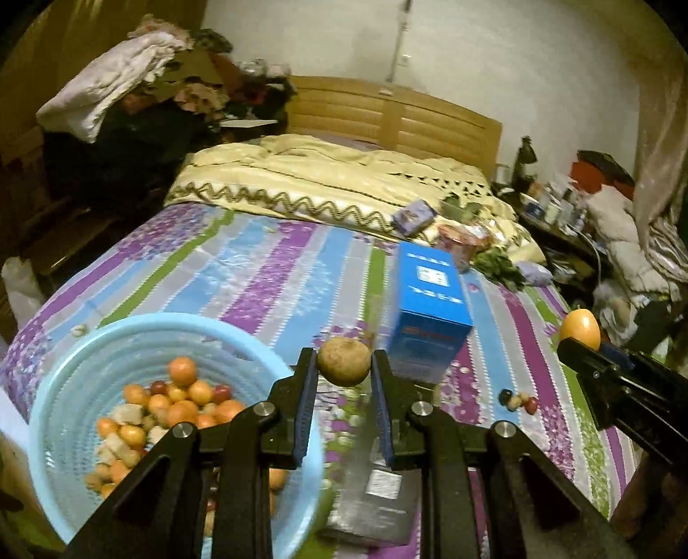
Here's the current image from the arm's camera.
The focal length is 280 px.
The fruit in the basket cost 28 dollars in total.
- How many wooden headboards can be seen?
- There is one wooden headboard.
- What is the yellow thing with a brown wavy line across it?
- A blanket or quilt
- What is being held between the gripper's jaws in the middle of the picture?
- A round brown fruit
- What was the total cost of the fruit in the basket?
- The fruit cost 28 dollars in total.
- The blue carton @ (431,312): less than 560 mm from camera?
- Yes.
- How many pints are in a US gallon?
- Eight pints
